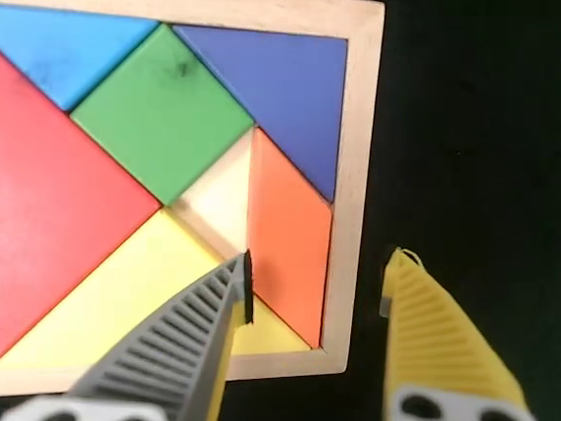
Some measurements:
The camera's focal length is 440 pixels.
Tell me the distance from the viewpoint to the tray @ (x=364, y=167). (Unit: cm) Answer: 14.1 centimetres
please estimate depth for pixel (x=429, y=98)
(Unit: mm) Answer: 140 millimetres
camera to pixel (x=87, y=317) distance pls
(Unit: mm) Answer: 134 millimetres
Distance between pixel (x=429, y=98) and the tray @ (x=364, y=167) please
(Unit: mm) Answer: 30 millimetres
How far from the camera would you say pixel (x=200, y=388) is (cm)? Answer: 8.4 centimetres
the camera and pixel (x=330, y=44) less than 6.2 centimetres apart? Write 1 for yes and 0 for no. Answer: 0
